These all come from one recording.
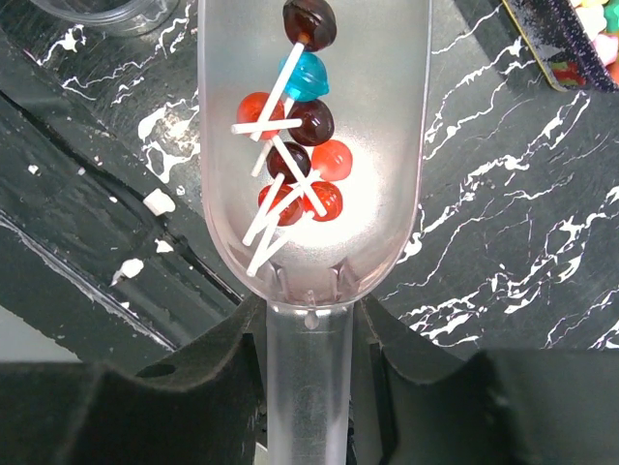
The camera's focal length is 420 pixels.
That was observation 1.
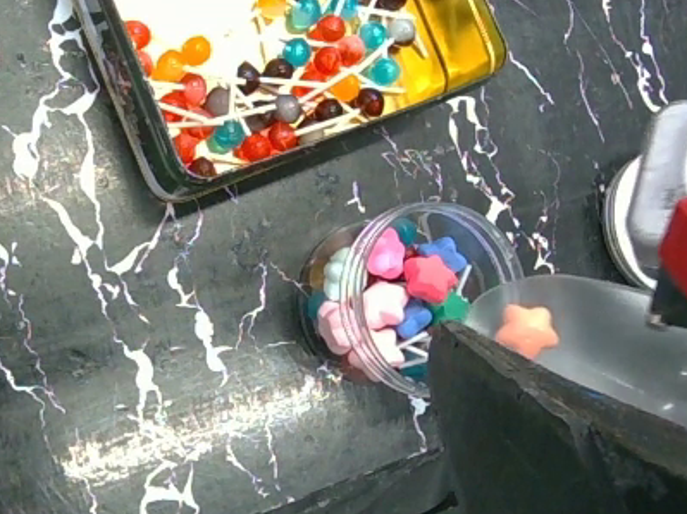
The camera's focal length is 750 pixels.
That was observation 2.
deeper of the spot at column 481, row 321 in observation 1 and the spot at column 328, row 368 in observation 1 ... The spot at column 481, row 321 in observation 1
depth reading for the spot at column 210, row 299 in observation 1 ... 12.9 inches
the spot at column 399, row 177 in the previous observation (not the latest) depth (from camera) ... 4.7 inches
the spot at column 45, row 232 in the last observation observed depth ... 12.2 inches
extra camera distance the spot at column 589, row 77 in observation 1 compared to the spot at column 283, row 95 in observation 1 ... 5.5 inches
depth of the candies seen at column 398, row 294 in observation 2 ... 13.6 inches
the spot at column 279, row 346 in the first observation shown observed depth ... 4.5 inches
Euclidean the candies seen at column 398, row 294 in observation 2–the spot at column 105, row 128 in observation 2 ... 6.0 inches
